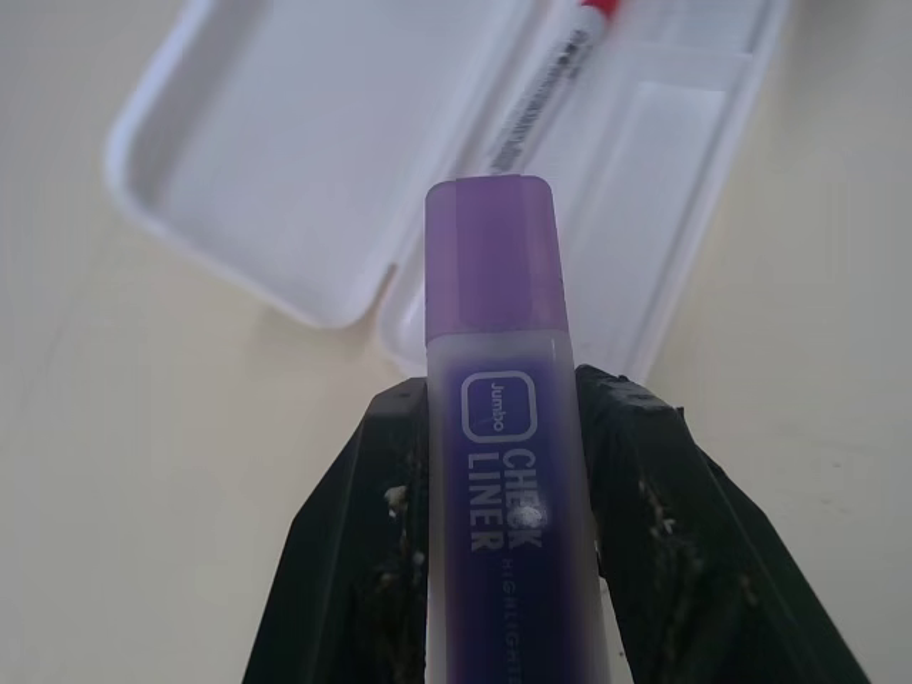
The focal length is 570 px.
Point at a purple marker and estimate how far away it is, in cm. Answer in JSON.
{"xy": [515, 606], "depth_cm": 7.6}
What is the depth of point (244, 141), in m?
0.150
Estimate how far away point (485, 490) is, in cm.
8.1
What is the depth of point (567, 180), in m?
0.200
